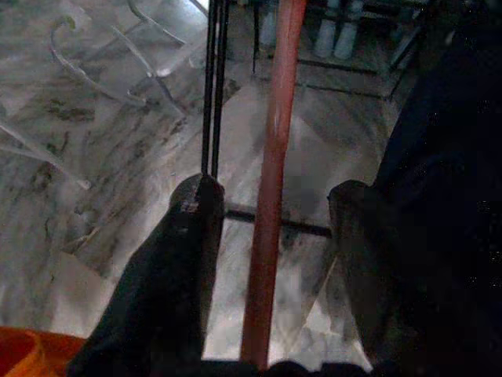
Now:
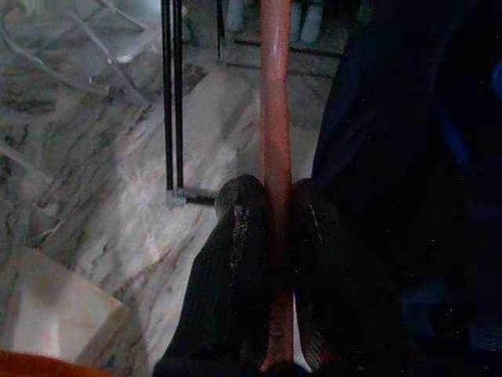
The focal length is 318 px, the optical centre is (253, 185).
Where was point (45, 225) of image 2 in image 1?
[81, 232]
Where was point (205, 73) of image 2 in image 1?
[238, 87]
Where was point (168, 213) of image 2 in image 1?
hidden
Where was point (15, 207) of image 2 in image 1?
[53, 212]
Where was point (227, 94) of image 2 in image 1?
[259, 108]
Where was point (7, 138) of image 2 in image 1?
[49, 145]
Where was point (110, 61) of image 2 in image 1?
[149, 74]
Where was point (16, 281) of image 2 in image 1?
[52, 285]
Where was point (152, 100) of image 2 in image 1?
[186, 112]
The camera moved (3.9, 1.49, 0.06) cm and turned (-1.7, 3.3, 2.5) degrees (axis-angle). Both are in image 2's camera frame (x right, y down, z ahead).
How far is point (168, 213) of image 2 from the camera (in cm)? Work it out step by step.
Match in image 1: hidden, so can't triangulate
Depth by eye ~ 86.5 cm
